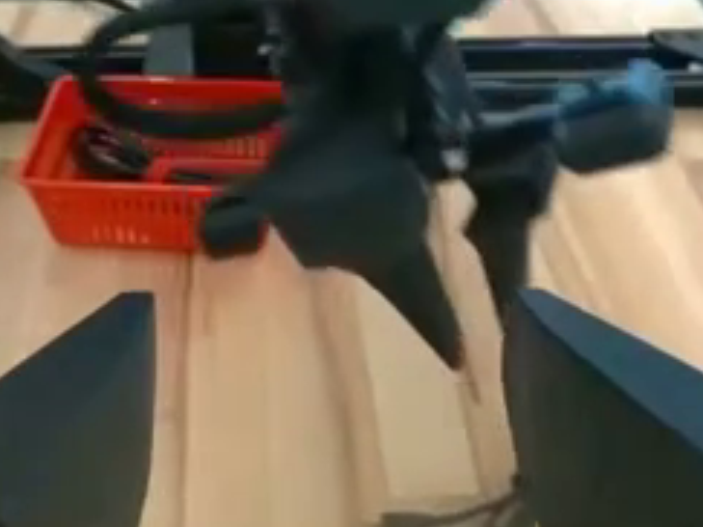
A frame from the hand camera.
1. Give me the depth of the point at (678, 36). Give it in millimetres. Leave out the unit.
726
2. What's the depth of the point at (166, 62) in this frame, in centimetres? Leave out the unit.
65.7
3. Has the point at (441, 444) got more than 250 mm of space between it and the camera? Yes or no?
Yes.
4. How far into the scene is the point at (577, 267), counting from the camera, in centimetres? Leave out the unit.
55.9
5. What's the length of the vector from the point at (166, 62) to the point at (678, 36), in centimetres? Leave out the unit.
38.7
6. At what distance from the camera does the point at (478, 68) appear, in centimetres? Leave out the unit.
70.2
